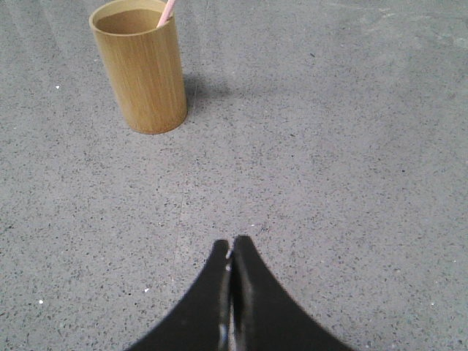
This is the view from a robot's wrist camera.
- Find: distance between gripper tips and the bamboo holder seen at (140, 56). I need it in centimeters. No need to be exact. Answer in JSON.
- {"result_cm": 29}
